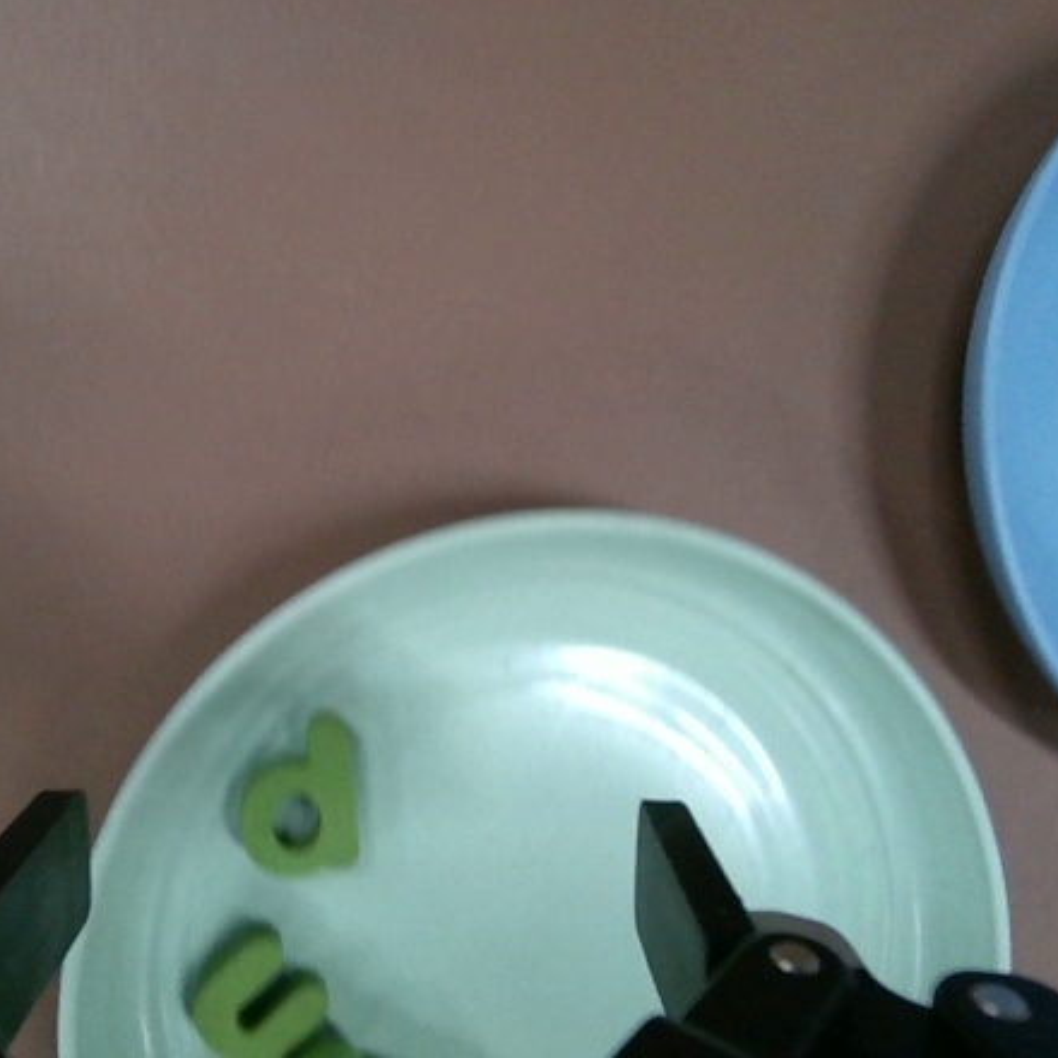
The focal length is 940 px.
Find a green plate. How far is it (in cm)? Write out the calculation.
Location: (537, 672)
Edges: (126, 785), (975, 785)
Span in the image = 975 - 126 = 849 px
Real span: about 17.7 cm
Depth = focal length * real span / span in the image = 940 * 17.7 / 849 = 19.6 cm
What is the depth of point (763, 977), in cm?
10.2
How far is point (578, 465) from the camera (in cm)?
21.3
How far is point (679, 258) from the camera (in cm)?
21.5
